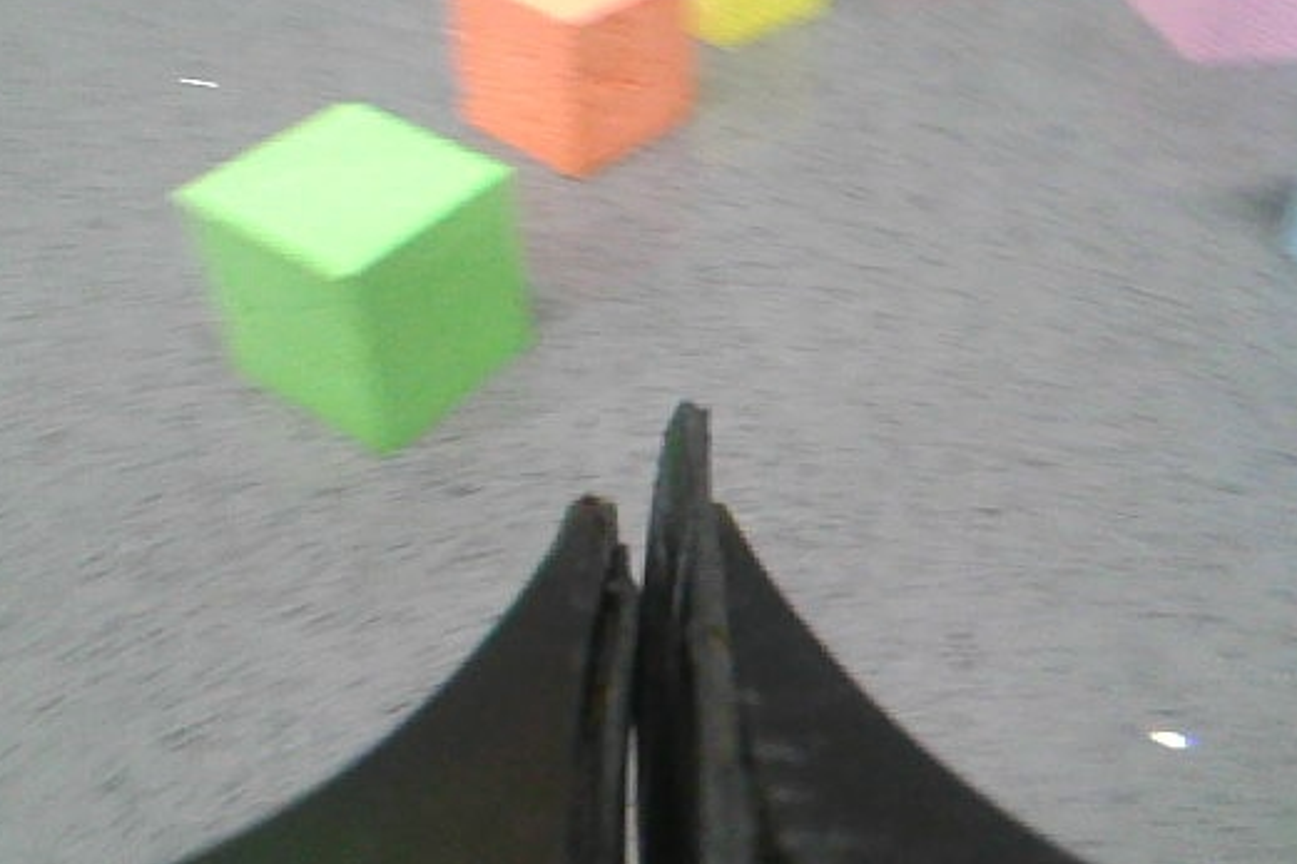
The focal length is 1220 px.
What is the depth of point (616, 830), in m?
0.081
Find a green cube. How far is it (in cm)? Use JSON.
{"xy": [357, 242], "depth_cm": 29.7}
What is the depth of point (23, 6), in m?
0.529
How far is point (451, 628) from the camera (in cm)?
28.3
